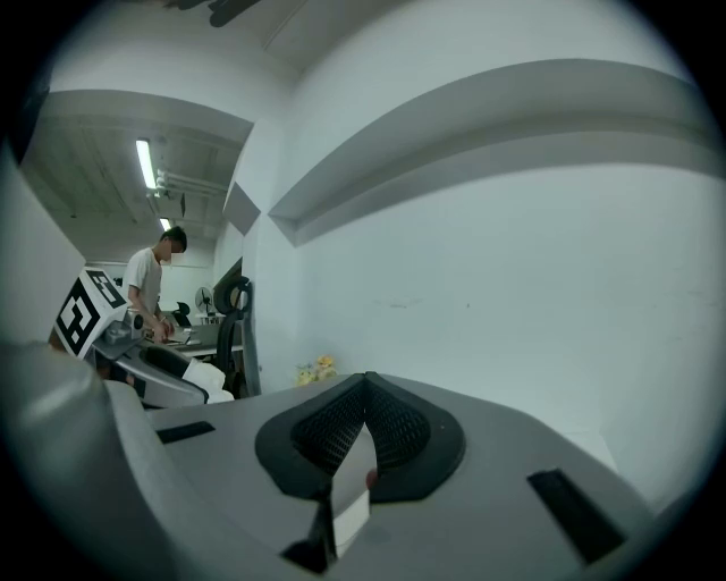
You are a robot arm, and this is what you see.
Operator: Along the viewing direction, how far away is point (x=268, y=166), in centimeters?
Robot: 70.1 cm or so.
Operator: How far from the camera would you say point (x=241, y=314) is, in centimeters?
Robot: Close to 63.1 cm.
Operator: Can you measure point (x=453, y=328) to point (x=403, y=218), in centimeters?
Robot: roughly 30.7 cm
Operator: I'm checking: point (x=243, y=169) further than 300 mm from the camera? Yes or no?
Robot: yes
